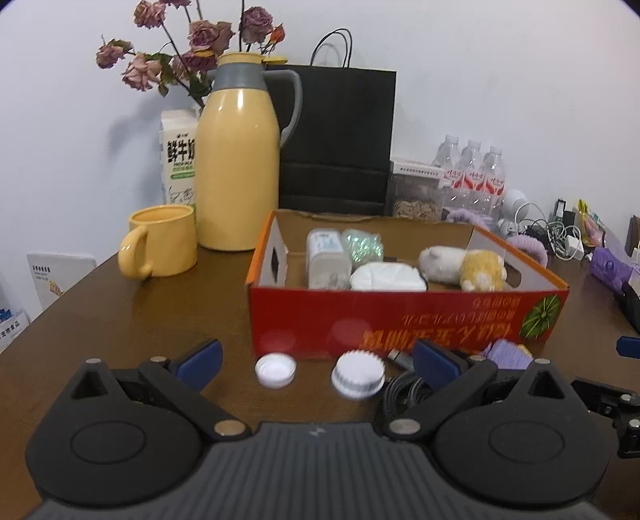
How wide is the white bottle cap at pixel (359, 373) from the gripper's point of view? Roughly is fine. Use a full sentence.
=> In reality, the white bottle cap at pixel (359, 373) is 0.04 m wide.
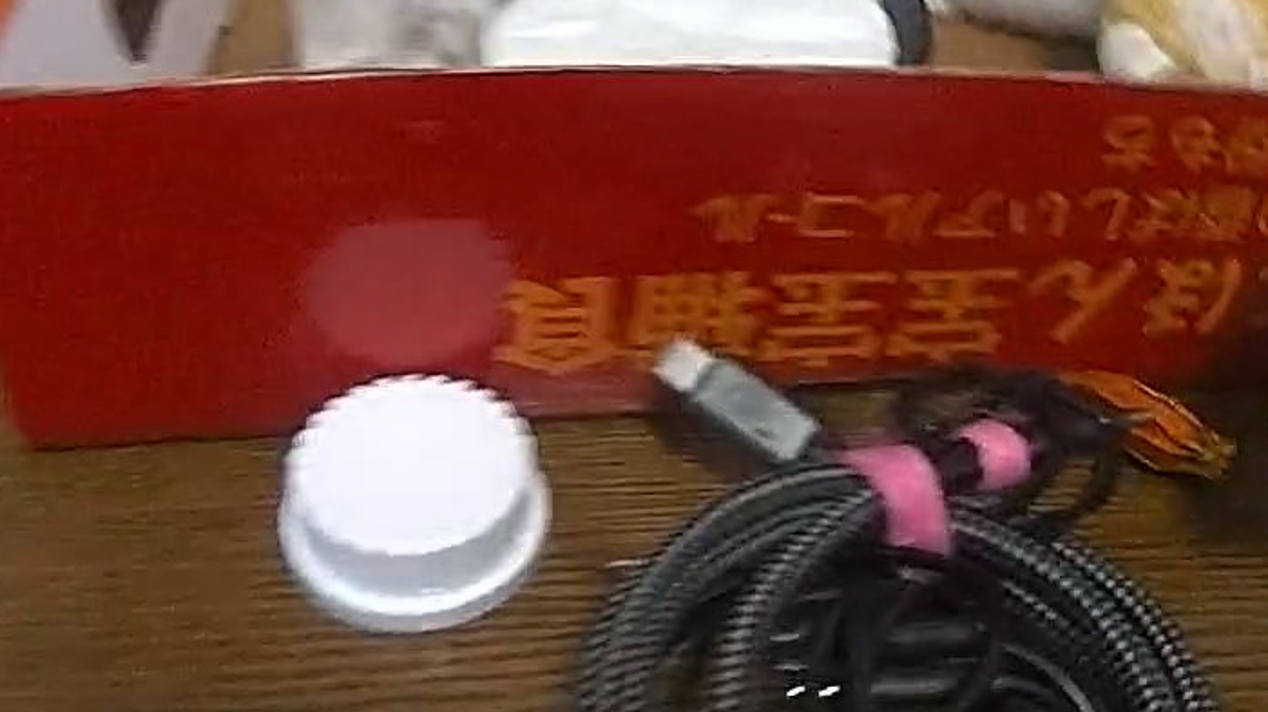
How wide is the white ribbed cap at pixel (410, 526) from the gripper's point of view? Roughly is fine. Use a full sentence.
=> In reality, the white ribbed cap at pixel (410, 526) is 0.04 m wide.
